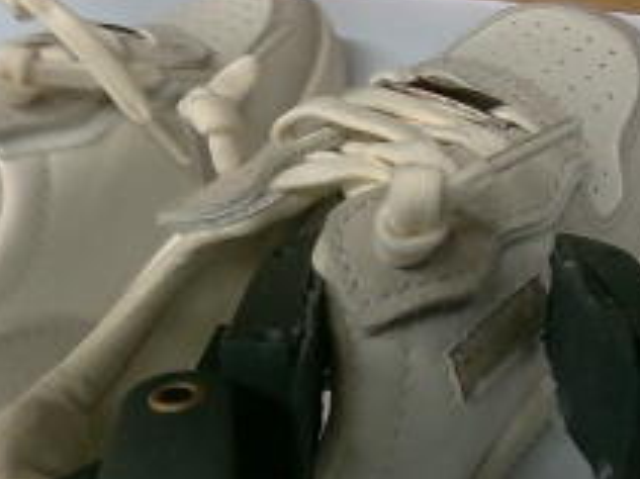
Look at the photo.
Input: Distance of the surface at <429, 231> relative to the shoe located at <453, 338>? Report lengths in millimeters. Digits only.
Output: 15
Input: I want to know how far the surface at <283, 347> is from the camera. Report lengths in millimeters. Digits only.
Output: 68
